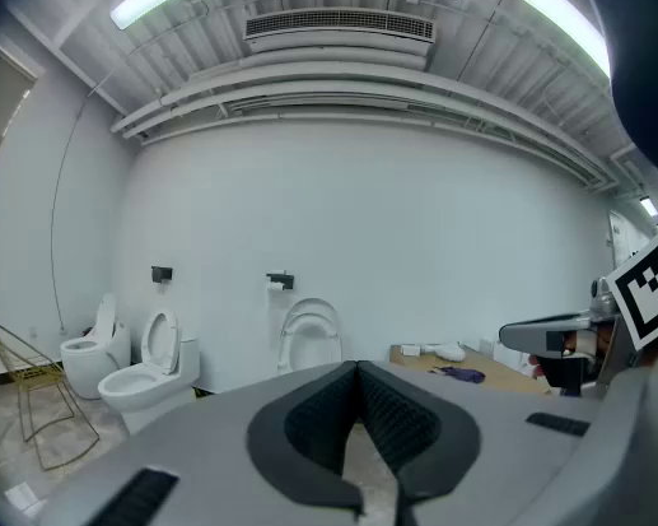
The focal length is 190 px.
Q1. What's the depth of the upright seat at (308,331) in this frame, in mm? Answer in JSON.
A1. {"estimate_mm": 1093}

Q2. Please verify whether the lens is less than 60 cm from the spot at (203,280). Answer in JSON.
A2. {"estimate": false}

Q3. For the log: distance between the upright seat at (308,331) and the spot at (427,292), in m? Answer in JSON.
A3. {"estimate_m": 0.868}

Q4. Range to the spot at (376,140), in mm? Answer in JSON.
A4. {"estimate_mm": 1443}

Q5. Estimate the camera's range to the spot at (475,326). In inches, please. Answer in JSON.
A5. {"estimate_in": 47.2}

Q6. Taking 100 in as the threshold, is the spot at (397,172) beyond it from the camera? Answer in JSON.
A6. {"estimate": false}

